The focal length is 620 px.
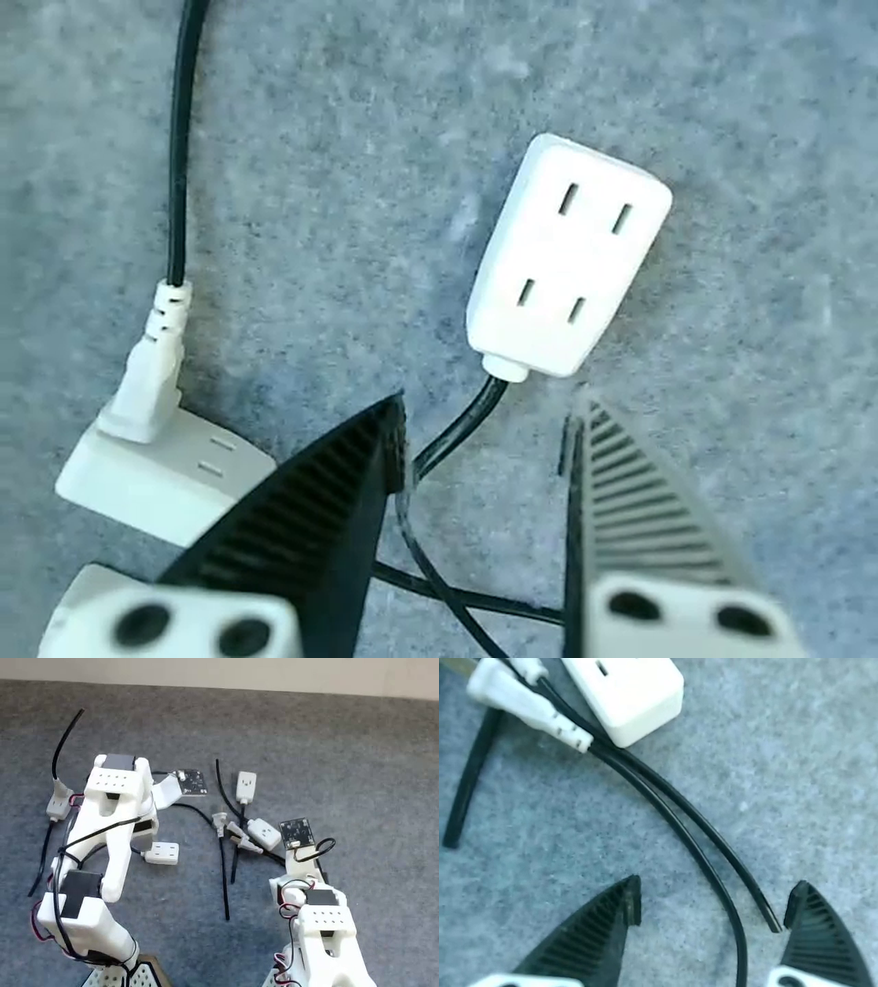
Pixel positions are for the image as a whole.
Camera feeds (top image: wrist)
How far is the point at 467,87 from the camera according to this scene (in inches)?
5.20

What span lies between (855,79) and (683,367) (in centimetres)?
7.8

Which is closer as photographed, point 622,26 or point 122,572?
point 622,26

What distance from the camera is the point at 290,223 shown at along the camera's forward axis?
0.469 ft

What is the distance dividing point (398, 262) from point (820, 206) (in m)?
0.10

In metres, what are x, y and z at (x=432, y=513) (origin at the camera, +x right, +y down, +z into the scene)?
(-0.001, 0.054, 0.186)

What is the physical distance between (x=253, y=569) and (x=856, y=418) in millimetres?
175

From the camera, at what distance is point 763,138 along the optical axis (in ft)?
0.47

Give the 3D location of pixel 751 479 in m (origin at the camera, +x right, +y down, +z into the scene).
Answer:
(0.095, 0.044, 0.189)

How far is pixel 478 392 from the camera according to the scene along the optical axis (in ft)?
0.55

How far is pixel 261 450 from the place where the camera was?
171mm

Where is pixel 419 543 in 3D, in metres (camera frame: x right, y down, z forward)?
(-0.005, 0.065, 0.191)

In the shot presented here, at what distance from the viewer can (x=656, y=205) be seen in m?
0.14

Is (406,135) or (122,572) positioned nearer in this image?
(406,135)

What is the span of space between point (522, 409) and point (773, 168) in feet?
0.28

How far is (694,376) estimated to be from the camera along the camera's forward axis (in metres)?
0.17

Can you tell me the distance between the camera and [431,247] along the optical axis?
14.8 centimetres

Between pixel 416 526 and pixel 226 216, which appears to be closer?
pixel 226 216

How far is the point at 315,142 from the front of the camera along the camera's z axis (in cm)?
13.5

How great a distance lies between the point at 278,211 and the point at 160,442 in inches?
2.87

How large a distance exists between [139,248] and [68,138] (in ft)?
0.09
